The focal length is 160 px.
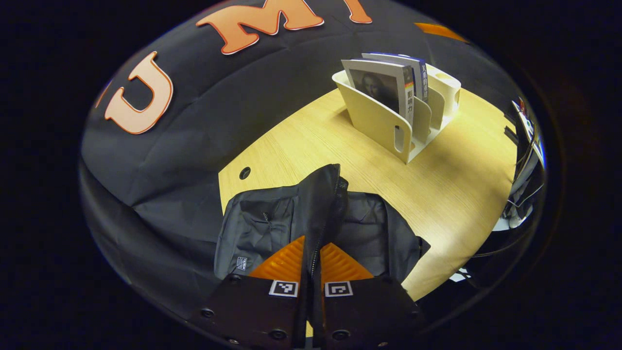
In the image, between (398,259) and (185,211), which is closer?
(398,259)

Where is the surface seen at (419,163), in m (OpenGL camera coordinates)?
(0.277, 0.041, -0.323)

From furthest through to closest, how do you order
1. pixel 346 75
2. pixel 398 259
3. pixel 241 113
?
pixel 241 113, pixel 346 75, pixel 398 259

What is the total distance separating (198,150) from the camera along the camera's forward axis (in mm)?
510

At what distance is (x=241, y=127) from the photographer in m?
0.550

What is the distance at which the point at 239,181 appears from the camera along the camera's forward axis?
0.558m

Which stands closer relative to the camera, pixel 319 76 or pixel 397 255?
pixel 397 255

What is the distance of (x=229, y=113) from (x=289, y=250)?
56.8 centimetres

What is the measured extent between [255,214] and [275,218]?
0.059 m

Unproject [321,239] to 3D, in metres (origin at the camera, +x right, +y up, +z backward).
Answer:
(0.010, -0.061, -0.124)

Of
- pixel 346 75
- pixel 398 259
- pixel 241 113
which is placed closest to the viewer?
pixel 398 259

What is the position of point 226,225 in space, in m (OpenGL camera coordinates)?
(-0.222, -0.145, -0.355)

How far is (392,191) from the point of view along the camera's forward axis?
321 millimetres

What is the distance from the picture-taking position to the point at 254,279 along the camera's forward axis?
0.066m

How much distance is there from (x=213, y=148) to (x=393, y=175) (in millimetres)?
652

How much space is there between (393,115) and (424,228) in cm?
27.0

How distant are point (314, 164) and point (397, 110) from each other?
0.930ft

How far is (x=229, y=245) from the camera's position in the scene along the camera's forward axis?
325mm

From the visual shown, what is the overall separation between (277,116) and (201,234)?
81.5 cm

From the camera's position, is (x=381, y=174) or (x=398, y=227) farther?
(x=381, y=174)

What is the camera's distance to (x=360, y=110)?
34.6 centimetres

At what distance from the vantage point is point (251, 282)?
0.063 m

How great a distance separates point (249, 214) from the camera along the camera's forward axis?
0.365 meters
